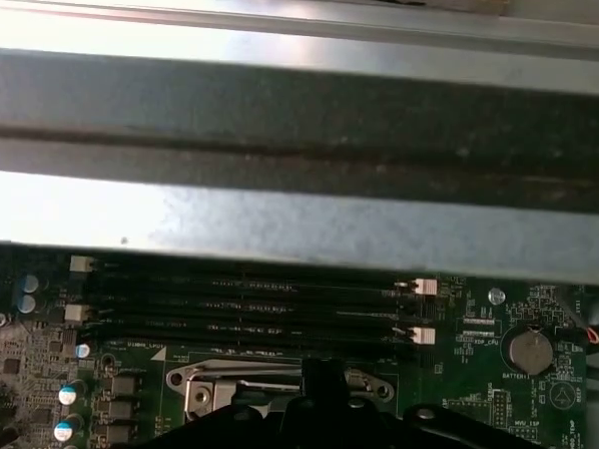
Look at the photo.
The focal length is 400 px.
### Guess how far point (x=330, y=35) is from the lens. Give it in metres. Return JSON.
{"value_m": 0.222}

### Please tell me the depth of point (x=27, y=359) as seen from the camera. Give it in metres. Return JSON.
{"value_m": 0.176}

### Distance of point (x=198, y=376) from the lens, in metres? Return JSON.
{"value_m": 0.176}

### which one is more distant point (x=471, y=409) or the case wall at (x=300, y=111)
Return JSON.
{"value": "point (x=471, y=409)"}

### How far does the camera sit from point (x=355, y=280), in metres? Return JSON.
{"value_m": 0.184}

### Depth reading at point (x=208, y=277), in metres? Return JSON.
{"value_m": 0.182}

